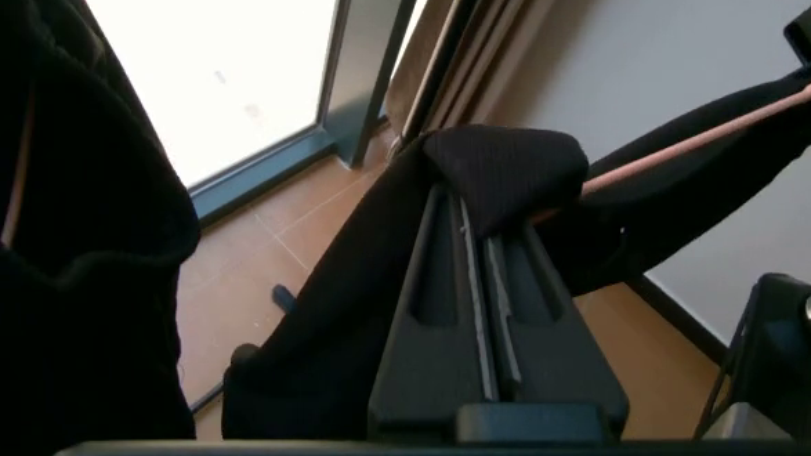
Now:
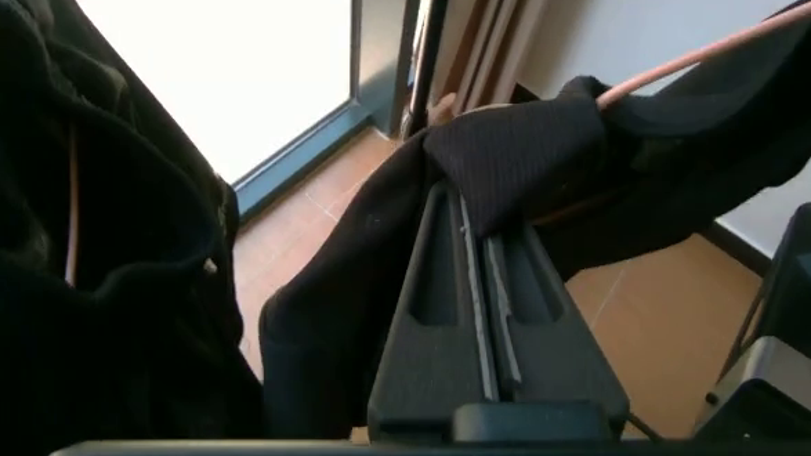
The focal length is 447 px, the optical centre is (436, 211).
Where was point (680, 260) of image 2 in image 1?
[623, 321]
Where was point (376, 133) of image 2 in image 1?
[338, 162]
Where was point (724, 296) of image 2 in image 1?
[662, 360]
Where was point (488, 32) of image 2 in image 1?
[464, 78]
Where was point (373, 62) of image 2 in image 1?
[347, 88]
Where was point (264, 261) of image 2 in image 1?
[201, 283]
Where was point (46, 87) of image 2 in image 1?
[19, 24]
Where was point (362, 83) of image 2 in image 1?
[331, 108]
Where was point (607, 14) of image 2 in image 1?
[576, 79]
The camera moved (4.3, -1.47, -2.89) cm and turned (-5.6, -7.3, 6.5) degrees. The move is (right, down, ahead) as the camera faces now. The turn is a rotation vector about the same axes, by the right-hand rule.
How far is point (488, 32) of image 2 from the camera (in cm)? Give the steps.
Same point in image 1: (464, 78)
Lens distortion: small
With the camera's turn undone = (464, 78) rotated by (5.6, 7.3, -6.5) degrees = (505, 21)
Disparity in x = 505 - 488 = 17 px
Pixels from centre = 505 - 436 = 69 px
Depth = (focal length × move right - pixels from centre × move ahead) / disparity = (447 × 4.3 - 69 × (-2.89)) / 17 = (1922.1 - (-199.41)) / 17 = 2121.51 / 17 = 124.8 cm
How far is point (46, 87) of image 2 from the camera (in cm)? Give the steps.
Same point in image 1: (19, 24)
Lens distortion: small
With the camera's turn undone = (19, 24) rotated by (5.6, 7.3, -6.5) degrees = (83, 37)
Disparity in y = 37 - 87 = -50 px
Pixels from centre = 37 - 211 = -174 px
Depth = (focal length × move down - pixels from centre × move ahead) / disparity = (447 × (-1.47) - (-174) × (-2.89)) / (-50) = (-657.09 - 502.86) / (-50) = -1159.95 / (-50) = 23.2 cm
